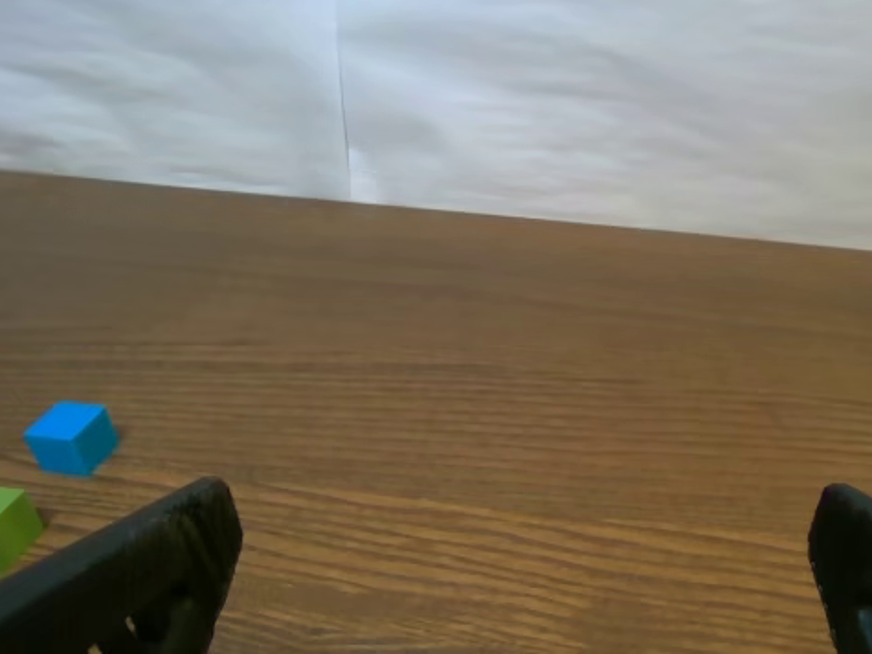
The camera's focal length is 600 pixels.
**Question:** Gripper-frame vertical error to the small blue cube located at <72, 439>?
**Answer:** 117 millimetres down

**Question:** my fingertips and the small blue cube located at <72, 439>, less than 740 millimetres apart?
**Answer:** yes

